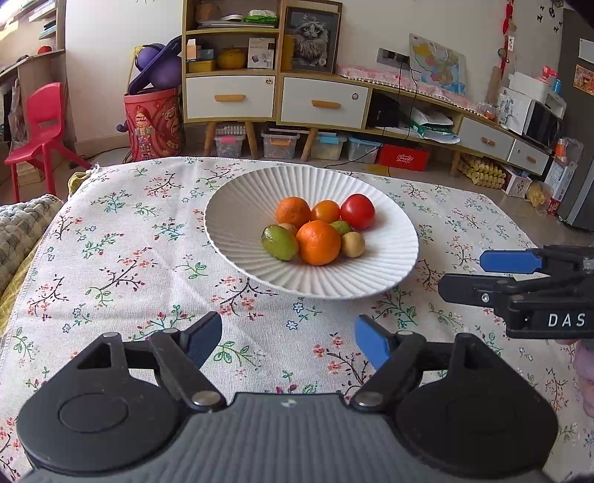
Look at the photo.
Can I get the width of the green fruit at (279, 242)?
3.4 centimeters

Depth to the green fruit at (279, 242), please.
23.9 centimeters

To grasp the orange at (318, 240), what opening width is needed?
3.8 centimeters

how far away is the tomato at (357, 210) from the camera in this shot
28.1 centimeters

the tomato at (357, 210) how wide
3.8 centimeters

